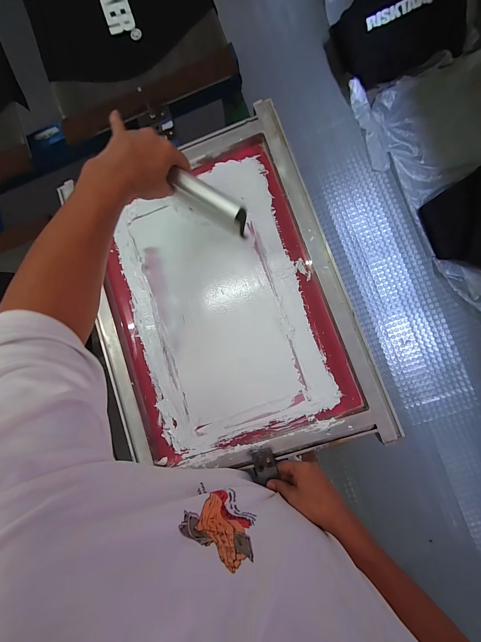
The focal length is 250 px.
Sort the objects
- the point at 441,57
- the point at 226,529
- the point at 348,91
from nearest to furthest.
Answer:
1. the point at 226,529
2. the point at 441,57
3. the point at 348,91

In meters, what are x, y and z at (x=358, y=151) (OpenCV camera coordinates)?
(0.580, -0.833, 1.239)

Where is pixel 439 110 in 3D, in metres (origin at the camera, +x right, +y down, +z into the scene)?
(1.070, -1.130, 1.353)

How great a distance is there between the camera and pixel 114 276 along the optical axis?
1.714 ft

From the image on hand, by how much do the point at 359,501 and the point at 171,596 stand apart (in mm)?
1470

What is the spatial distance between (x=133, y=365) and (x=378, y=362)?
1183 mm

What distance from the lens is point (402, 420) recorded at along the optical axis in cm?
122.1

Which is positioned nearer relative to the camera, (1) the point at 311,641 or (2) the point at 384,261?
(1) the point at 311,641

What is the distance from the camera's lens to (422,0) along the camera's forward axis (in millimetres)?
1039

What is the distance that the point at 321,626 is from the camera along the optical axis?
7.40 inches

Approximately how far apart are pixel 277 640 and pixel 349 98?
68.96 inches

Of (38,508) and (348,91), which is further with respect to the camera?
(348,91)

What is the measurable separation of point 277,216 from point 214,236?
0.439 feet

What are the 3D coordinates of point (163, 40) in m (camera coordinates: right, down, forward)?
(-0.262, -0.955, 0.855)

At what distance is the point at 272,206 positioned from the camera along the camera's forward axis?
1.649 ft

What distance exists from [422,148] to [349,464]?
157.0 cm

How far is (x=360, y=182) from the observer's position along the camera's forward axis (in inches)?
49.27

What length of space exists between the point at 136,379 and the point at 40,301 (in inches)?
10.83

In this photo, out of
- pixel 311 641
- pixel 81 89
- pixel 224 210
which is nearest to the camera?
pixel 311 641

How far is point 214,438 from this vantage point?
48.2 cm

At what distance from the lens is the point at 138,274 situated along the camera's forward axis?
1.676ft

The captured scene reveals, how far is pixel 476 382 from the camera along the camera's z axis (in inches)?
47.30

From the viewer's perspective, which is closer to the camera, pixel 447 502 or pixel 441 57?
pixel 441 57
